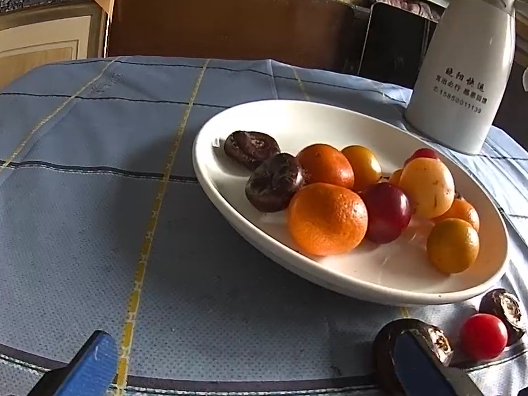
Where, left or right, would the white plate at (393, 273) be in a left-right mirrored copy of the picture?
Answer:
Left
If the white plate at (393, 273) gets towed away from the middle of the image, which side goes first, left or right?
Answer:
Right
